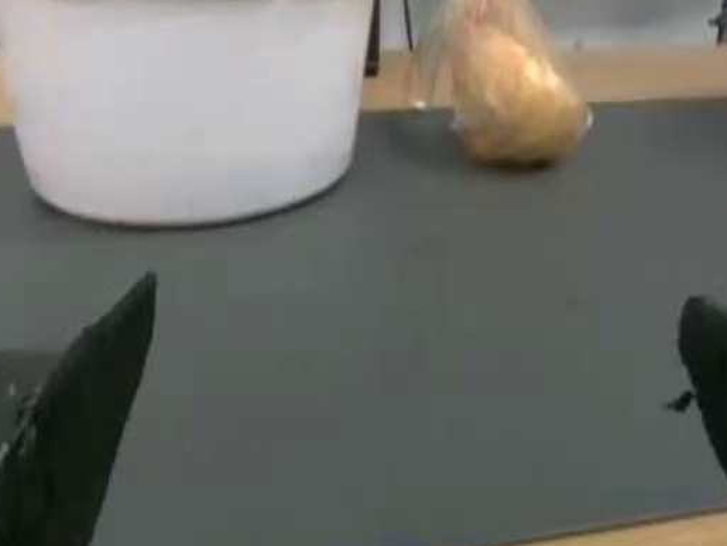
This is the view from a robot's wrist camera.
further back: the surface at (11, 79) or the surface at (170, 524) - The surface at (11, 79).
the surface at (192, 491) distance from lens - 192 mm.
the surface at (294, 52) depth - 334 mm.
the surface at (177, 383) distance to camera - 235 mm.
